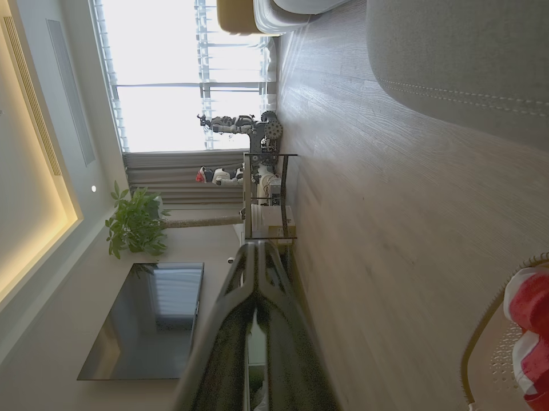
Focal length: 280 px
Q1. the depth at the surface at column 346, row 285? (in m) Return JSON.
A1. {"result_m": 1.47}

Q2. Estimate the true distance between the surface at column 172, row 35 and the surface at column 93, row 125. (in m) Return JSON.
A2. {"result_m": 1.65}

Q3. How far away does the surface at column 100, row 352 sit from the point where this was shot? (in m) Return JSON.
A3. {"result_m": 2.42}

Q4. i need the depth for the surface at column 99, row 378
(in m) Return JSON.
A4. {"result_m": 2.23}

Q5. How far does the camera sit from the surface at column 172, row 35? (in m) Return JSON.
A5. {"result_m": 3.41}

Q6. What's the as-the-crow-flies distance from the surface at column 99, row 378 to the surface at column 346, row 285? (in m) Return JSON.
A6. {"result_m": 2.23}

